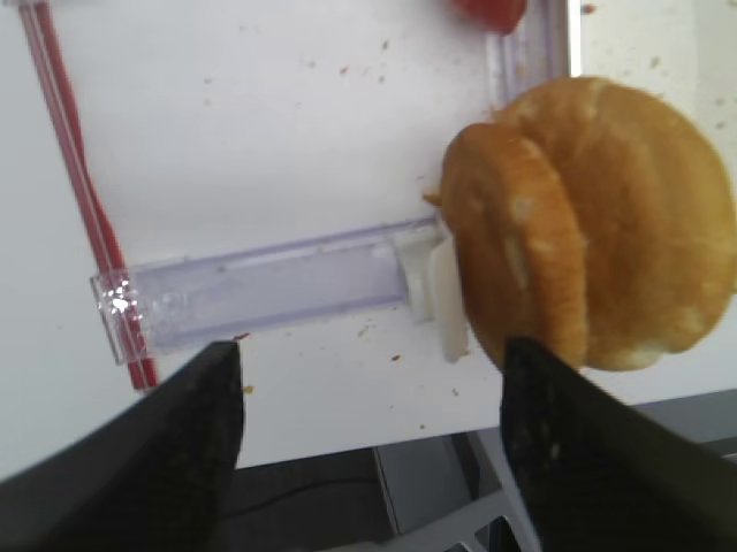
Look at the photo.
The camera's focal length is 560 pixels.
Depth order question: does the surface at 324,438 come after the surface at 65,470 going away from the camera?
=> yes
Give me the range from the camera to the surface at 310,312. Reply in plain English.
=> From the lens, the surface at 310,312 is about 9.4 in away.
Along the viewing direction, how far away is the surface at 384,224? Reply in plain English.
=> Looking through the camera, the surface at 384,224 is about 9.0 in away.
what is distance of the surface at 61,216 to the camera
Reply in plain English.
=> The depth of the surface at 61,216 is 8.9 in.
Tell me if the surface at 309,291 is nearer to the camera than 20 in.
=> yes
